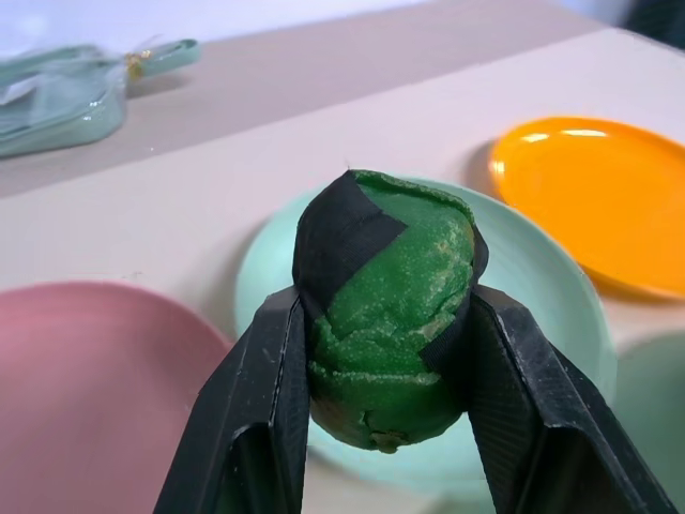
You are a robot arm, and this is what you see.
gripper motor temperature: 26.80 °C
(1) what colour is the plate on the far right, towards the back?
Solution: orange
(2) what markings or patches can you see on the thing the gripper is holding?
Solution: black tape-like patches
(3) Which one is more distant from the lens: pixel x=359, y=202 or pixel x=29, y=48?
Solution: Pixel x=29, y=48
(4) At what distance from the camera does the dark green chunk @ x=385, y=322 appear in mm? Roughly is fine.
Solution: 75 millimeters
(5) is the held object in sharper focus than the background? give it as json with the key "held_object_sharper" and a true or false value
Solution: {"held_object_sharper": true}
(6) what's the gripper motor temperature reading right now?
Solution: 26.80 °C
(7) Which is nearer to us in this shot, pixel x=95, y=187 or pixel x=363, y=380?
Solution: Pixel x=363, y=380
